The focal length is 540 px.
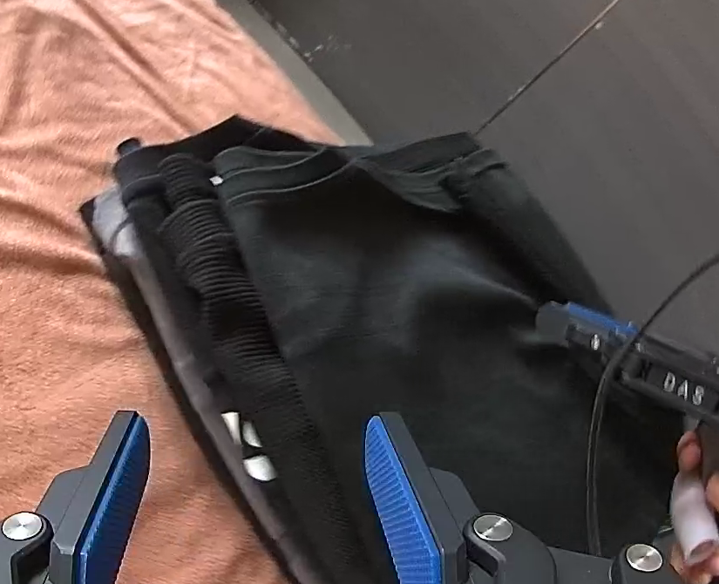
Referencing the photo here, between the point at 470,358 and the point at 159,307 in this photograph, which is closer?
the point at 159,307

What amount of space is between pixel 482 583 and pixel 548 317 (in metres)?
0.26

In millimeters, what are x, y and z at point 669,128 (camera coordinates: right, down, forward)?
(632, -308, 899)

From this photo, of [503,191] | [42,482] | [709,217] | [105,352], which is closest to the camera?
[42,482]

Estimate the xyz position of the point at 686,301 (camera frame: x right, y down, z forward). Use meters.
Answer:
(0.709, 0.023, 0.993)

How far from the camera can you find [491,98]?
3.535 feet

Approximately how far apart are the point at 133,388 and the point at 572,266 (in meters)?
0.28

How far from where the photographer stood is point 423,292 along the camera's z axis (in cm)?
27.4

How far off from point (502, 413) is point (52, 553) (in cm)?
23.2

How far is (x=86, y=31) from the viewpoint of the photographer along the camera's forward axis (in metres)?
0.32

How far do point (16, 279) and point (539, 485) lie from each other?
11.02 inches

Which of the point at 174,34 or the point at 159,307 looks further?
the point at 174,34

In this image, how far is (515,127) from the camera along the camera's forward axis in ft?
3.53

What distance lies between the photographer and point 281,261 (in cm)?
22.0

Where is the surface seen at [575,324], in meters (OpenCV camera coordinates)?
(0.131, 0.020, 0.303)

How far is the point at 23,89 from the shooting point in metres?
0.27

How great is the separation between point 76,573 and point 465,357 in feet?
0.74

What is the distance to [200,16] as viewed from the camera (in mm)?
419

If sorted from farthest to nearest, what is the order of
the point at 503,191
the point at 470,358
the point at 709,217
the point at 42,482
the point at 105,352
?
the point at 709,217, the point at 503,191, the point at 470,358, the point at 105,352, the point at 42,482

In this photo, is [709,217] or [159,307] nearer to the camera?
[159,307]

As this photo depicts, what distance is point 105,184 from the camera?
278 millimetres

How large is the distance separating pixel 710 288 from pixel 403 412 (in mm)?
1035

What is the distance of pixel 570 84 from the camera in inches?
38.40
